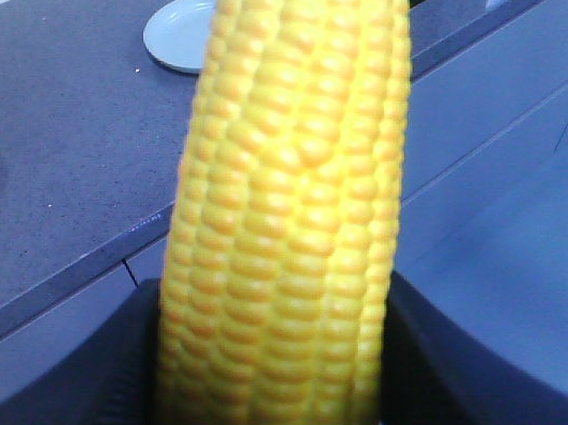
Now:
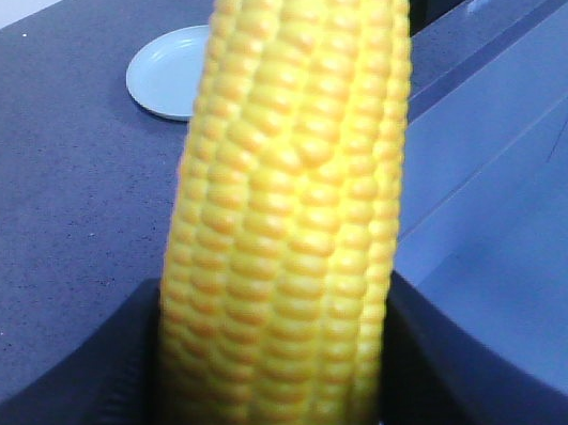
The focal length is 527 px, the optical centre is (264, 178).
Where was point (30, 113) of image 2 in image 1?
[55, 63]
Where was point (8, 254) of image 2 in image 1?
[29, 179]
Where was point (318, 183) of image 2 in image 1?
moved
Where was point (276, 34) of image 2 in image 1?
moved
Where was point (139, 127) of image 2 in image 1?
[153, 78]
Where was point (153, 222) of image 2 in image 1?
[159, 158]
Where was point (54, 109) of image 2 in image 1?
[77, 60]
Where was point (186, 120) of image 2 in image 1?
[196, 73]
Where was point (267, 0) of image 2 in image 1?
moved
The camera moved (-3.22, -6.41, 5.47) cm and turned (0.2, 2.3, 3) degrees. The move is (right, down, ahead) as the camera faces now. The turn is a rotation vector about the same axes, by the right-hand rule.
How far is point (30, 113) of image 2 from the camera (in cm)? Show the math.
Match in image 1: (55, 63)
Lens distortion: small
Corrected for the turn = (55, 63) rotated by (-0.2, -2.3, -3) degrees = (24, 75)
Parallax in y = 75 - 113 = -38 px
Pixels from centre = 75 - 178 = -103 px
Depth = (focal length * move down - pixels from centre * move ahead) / parallax = (527 * (-6.41) - (-103) * 5.47) / (-38) = (-3378.07 - (-563.41)) / (-38) = -2814.66 / (-38) = 74.1 cm
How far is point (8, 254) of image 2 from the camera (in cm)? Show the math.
Match in image 1: (29, 179)
Lens distortion: small
Corrected for the turn = (29, 179) rotated by (-0.2, -2.3, -3) degrees = (4, 194)
Parallax in y = 194 - 254 = -60 px
Pixels from centre = 194 - 178 = 16 px
Depth = (focal length * move down - pixels from centre * move ahead) / parallax = (527 * (-6.41) - 16 * 5.47) / (-60) = (-3378.07 - 87.52) / (-60) = -3465.59 / (-60) = 57.8 cm
